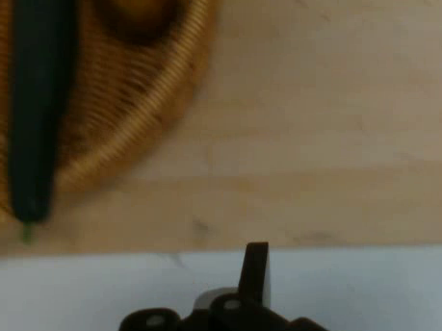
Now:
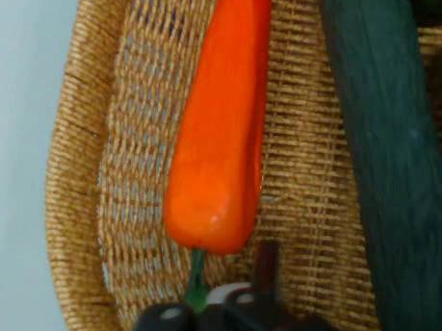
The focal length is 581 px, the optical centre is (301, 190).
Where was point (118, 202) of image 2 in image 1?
out of view
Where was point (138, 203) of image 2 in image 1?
out of view
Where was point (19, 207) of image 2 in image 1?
out of view
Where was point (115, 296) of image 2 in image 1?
out of view
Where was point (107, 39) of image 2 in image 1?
out of view
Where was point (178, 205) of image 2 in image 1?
out of view
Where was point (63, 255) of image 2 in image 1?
out of view
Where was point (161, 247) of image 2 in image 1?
out of view
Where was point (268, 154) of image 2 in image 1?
out of view
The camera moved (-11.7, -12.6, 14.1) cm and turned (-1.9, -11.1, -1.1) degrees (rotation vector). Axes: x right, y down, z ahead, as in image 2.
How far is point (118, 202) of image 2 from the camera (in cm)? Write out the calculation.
In image 1: out of view, so can't triangulate
Depth by eye ~ 27.3 cm
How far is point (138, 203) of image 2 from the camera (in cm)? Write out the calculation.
In image 1: out of view, so can't triangulate
Depth by eye ~ 28.0 cm
